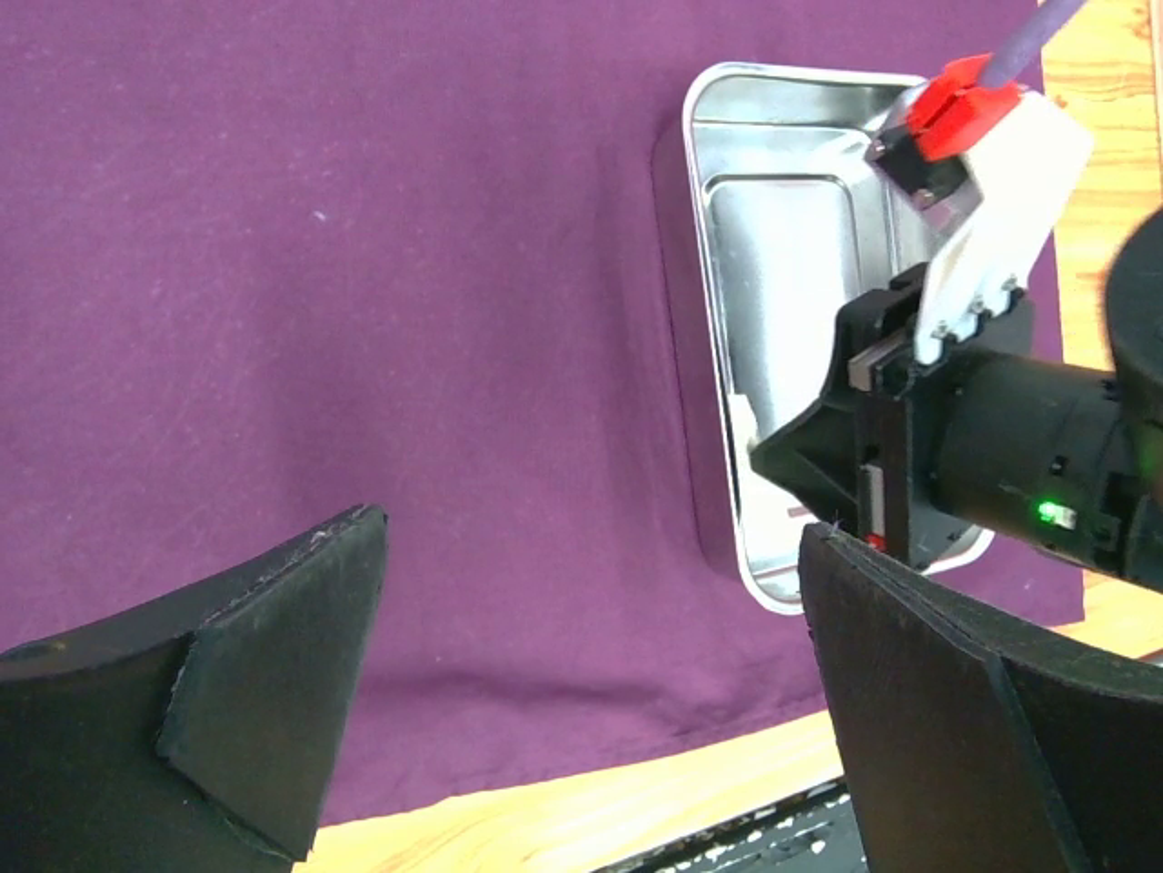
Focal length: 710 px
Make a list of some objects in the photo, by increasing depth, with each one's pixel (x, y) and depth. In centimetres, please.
purple cloth: [269, 270], 27.2 cm
silver metal tray: [773, 215], 36.0 cm

